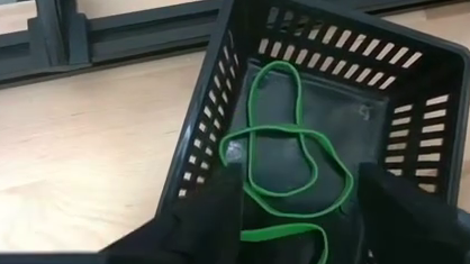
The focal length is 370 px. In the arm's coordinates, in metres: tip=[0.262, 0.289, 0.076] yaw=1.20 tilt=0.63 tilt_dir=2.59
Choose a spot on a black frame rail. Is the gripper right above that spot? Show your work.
Black frame rail: at (74, 46)
Going straight down, the gripper lands at: (272, 192)
Error right in the image ≈ -0.094 m
Error up in the image ≈ 0.063 m
Image right, in the arm's axes = (cos(yaw), sin(yaw)) = (cos(1.20), sin(1.20)) = (0.362, 0.932)
Image up, in the arm's axes = (-sin(yaw), cos(yaw)) = (-0.932, 0.362)
Move = error right × image right + error up × image up = -0.094 × (0.362, 0.932) + 0.063 × (-0.932, 0.362) = (-0.093, -0.065) m
Goal = tip + move = (0.262, 0.289) + (-0.093, -0.065) = (0.169, 0.224) m
Distance to move = √((-0.093)² + (-0.065)²) = 0.113 m
Lined up (within 0.02 m)? 0.113 ≥ 0.02, so no
